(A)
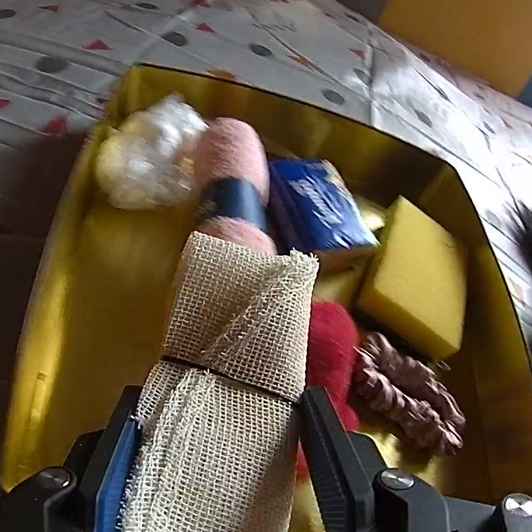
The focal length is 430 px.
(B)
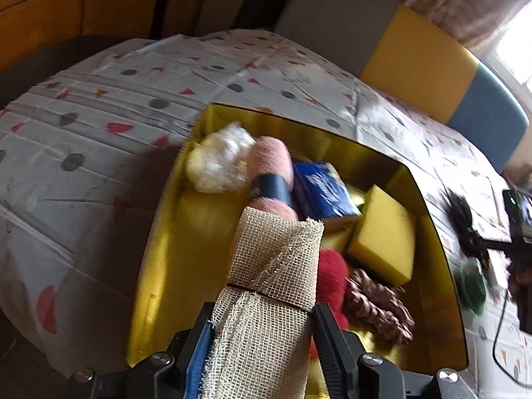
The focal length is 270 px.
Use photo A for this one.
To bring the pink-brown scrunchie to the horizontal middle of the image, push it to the left.
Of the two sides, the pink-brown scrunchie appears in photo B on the right.
